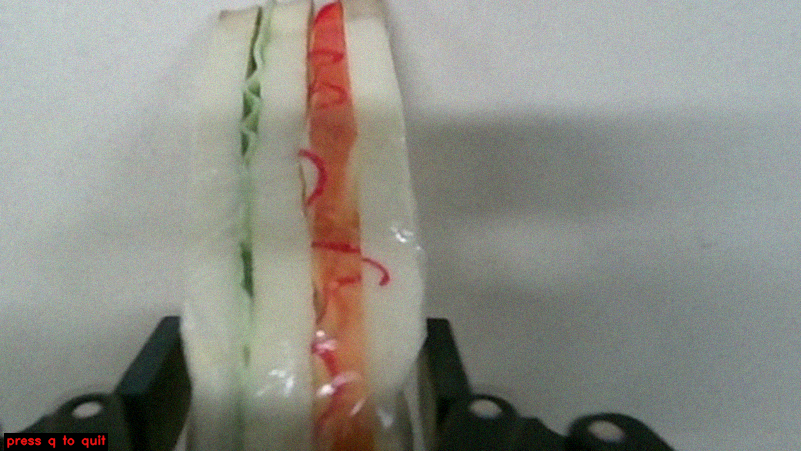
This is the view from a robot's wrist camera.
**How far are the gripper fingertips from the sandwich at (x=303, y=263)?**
I estimate 3.9cm.

